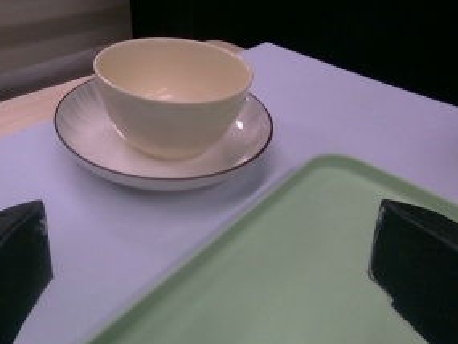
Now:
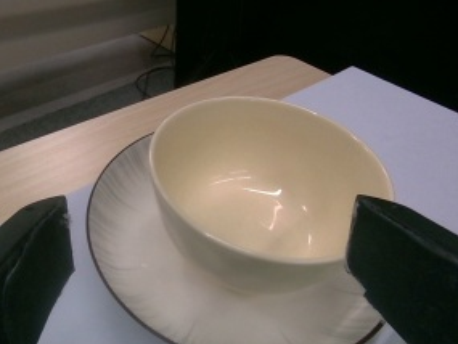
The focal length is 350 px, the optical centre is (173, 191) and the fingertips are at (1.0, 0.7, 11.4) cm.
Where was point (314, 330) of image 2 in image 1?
[225, 161]
